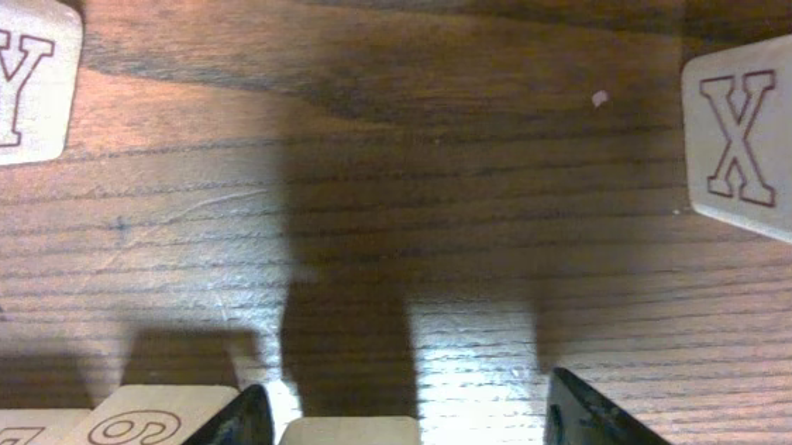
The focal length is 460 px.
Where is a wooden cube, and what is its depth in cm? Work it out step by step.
Position in the image: (765, 89)
Opposite edges: (767, 41), (767, 234)
Apparent size = 234 − 41 = 193 px
Physical size ≈ 2.8 cm
Depth = focal length × physical size / apparent size = 460 × 2.8 / 193 = 6.7 cm
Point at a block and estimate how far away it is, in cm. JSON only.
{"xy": [14, 35], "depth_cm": 7.4}
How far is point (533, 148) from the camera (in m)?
0.090
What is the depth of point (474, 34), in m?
0.085
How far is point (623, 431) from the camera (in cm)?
6.6
